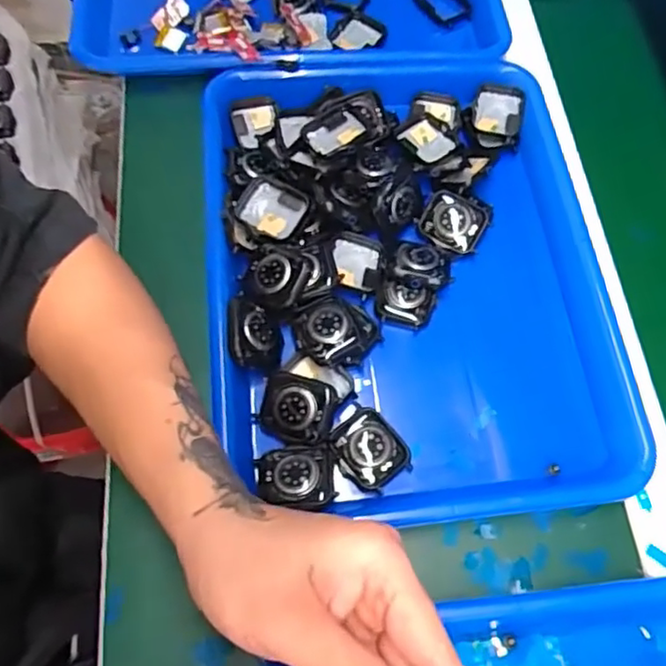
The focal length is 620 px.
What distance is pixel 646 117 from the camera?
0.773 meters

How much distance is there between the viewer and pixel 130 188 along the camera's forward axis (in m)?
0.478

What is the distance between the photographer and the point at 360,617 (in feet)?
0.790

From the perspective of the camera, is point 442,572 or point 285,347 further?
point 285,347

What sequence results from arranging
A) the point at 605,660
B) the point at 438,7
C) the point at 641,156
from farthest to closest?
the point at 641,156, the point at 438,7, the point at 605,660

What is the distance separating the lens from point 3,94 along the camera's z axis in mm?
678

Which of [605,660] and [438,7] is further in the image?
[438,7]

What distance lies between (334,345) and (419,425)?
2.78 inches

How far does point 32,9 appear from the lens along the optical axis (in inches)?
49.99

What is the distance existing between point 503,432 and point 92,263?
0.258m

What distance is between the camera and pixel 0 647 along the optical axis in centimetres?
35.8

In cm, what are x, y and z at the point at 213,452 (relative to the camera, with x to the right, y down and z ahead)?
(-5.5, 5.6, 28.9)

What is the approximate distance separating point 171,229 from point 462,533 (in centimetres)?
30.4

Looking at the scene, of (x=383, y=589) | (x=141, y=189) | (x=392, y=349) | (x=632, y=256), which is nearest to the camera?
(x=383, y=589)

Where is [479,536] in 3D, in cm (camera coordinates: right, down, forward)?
(8.5, 11.8, 35.1)

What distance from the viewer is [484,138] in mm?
453

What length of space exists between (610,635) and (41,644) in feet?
1.073

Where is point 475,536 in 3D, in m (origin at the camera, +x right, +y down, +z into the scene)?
(0.082, 0.118, 0.351)

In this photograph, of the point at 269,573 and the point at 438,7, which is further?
the point at 438,7

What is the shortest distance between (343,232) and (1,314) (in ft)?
0.680

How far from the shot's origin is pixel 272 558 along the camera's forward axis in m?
0.240

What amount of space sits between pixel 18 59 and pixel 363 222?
54.4 centimetres

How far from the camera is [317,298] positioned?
1.267 ft
